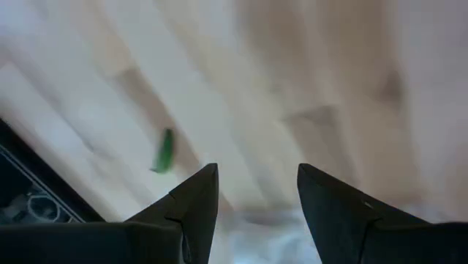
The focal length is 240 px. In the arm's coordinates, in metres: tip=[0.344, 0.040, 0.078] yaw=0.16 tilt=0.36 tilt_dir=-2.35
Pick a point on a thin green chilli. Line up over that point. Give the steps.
Thin green chilli: pixel (164, 149)
Where the gripper would land: (282, 103)
Error right in the picture ≈ -0.107 m
Error up in the picture ≈ -0.061 m
Picture right, in the arm's axes = (cos(yaw), sin(yaw)) = (cos(0.16), sin(0.16)) = (0.987, 0.159)
Picture up, in the arm's axes = (-sin(yaw), cos(yaw)) = (-0.159, 0.987)
Move = error right × picture right + error up × picture up = -0.107 × (0.987, 0.159) + (-0.061) × (-0.159, 0.987) = (-0.096, -0.077) m
New position = tip + move = (0.344, 0.040) + (-0.096, -0.077) = (0.248, -0.037) m
Distance to move = √((-0.096)² + (-0.077)²) = 0.123 m
Lined up already (within 0.02 m)? 0.123 ≥ 0.02, so no
